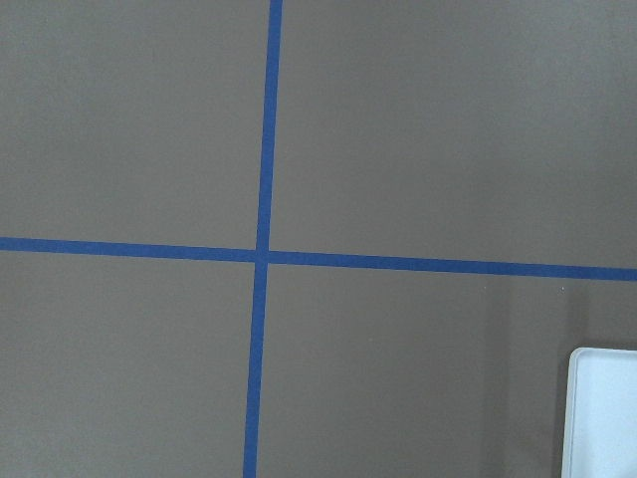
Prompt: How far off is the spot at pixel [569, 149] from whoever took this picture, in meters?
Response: The depth is 0.376 meters.

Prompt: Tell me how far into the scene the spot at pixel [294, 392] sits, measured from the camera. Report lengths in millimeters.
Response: 358 millimeters or so.

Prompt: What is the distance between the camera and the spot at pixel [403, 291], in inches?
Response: Roughly 14.4 inches.

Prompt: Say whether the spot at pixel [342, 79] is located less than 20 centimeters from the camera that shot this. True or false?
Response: False

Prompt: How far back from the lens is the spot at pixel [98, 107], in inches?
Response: 14.0 inches or so.

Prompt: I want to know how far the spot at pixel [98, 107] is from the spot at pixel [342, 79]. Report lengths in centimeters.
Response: It's about 19.1 centimeters.

